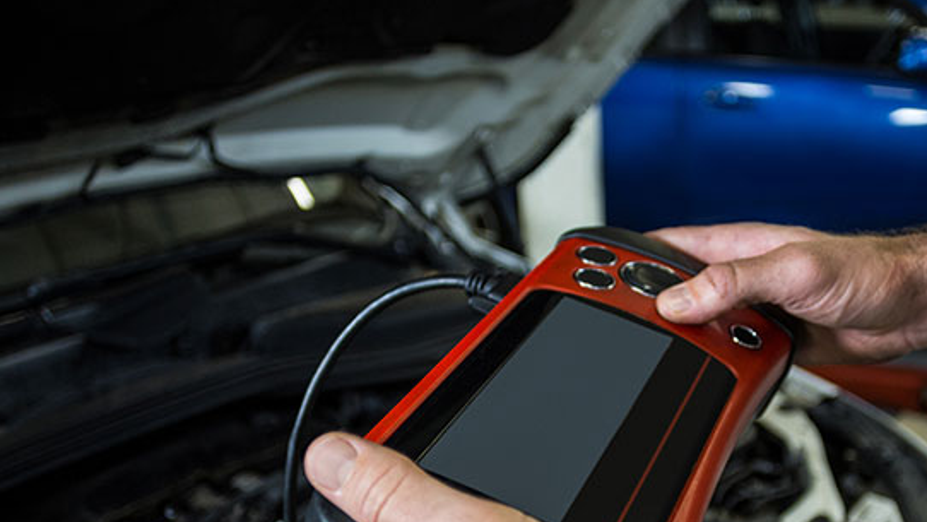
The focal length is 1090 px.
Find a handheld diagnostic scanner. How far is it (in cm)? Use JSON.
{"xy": [566, 428], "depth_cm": 41.0}
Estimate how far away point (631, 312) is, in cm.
46.4
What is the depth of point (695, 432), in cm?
43.2
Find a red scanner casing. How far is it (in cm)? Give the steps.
Position in the image: (703, 336)
Endpoints: (539, 262), (726, 462)
Apparent size = sqrt((726 - 539)**2 + (462 - 262)**2) = 274 px
Real size ~ 11.7 cm
Depth = focal length * real size / apparent size = 1090 * 11.7 / 274 = 46.5 cm
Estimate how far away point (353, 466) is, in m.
0.337
